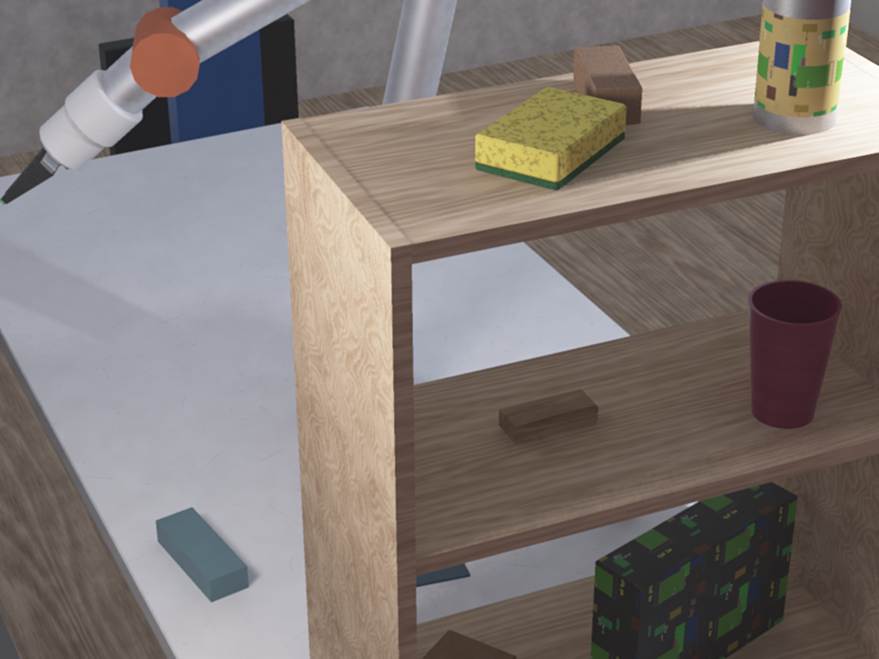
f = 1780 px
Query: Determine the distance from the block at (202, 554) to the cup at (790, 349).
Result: 0.68 meters
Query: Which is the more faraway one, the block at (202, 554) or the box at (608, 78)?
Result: the block
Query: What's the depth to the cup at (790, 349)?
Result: 1.51 meters
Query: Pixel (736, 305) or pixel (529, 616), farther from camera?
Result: pixel (736, 305)
